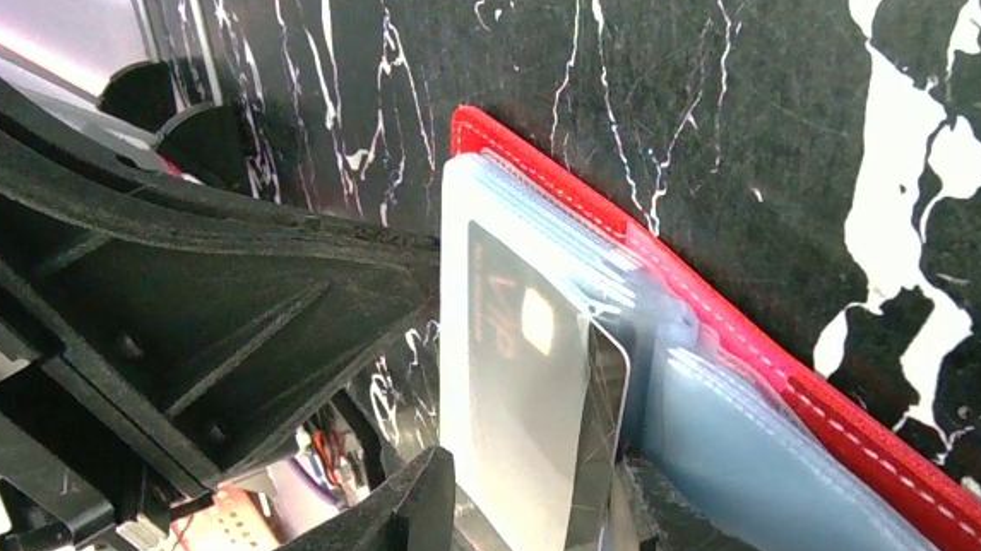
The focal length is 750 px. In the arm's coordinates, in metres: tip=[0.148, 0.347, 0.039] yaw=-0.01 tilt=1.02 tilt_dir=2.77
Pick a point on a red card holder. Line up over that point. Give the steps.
Red card holder: at (945, 512)
Spot straight below the gripper: (556, 449)
Gap right in the picture ~ 0.069 m
Gap up in the picture ~ 0.027 m (as if seen from straight overhead; perspective puts the point's pixel below the landing spot)
Picture right, in the arm's axes = (cos(yaw), sin(yaw)) = (cos(-0.01), sin(-0.01)) = (1.000, -0.010)
Picture up, in the arm's axes = (-sin(yaw), cos(yaw)) = (0.010, 1.000)
Move = gap right * picture right + gap up * picture up = 0.069 * (1.000, -0.010) + 0.027 * (0.010, 1.000) = (0.069, 0.026) m
Goal = tip + move = (0.148, 0.347) + (0.069, 0.026) = (0.217, 0.373) m
Length of the move = sqrt(0.069**2 + 0.026**2) = 0.074 m
Already lined up (within 0.02 m)? 0.074 >= 0.02, so no
